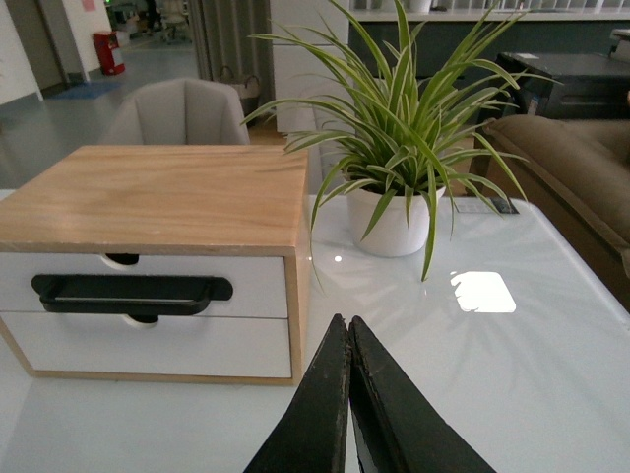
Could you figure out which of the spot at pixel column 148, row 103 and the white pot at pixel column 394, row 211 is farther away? spot at pixel column 148, row 103
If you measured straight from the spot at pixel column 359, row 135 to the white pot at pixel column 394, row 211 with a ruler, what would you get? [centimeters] 13.1
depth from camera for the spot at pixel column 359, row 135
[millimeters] 610
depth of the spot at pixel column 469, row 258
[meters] 0.712
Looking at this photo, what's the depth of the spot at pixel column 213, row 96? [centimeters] 120.2
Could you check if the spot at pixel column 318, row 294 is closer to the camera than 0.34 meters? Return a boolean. false
